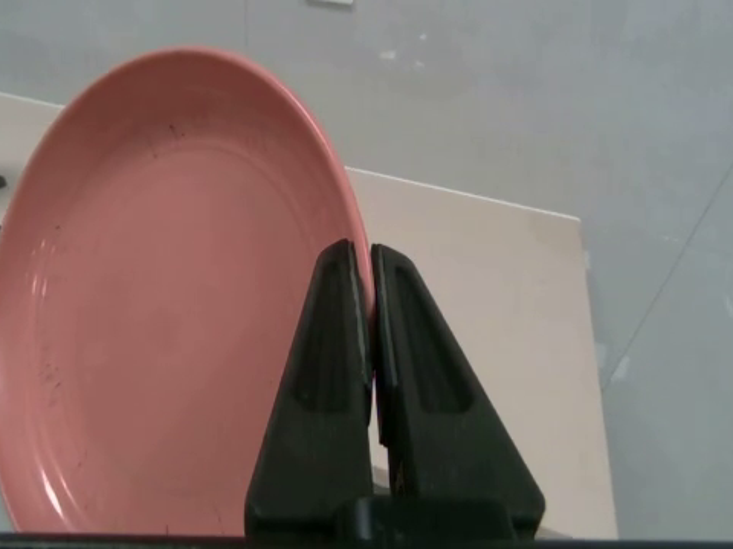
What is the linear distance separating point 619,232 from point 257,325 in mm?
802

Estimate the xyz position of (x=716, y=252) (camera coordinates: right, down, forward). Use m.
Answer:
(0.526, -0.033, 0.797)

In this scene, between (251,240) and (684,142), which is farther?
(684,142)

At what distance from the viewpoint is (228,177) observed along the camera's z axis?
6.25 inches

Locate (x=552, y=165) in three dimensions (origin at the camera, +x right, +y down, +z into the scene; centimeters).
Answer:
(28.5, -16.9, 79.8)

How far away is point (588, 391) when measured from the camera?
551mm

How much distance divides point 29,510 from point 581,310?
2.149 feet

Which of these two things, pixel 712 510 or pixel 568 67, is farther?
pixel 712 510

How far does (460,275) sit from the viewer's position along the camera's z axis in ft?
2.36

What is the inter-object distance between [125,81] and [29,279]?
9.2 centimetres

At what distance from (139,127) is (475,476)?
0.510 feet

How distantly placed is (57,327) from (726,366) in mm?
1020

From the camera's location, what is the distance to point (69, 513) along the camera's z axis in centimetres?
16.7

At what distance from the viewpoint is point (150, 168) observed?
17.3 cm

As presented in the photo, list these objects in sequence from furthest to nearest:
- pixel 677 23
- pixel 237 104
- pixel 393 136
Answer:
pixel 393 136 > pixel 677 23 > pixel 237 104

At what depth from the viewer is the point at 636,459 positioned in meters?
1.06

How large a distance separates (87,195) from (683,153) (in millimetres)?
791

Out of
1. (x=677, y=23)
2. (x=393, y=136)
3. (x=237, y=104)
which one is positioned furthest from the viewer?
(x=393, y=136)

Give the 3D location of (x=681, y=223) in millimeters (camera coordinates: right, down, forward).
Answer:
(471, -77, 788)

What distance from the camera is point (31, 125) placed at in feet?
3.19

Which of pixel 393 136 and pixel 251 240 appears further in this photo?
pixel 393 136

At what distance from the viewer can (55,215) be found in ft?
0.61

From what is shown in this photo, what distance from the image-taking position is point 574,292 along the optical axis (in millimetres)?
720
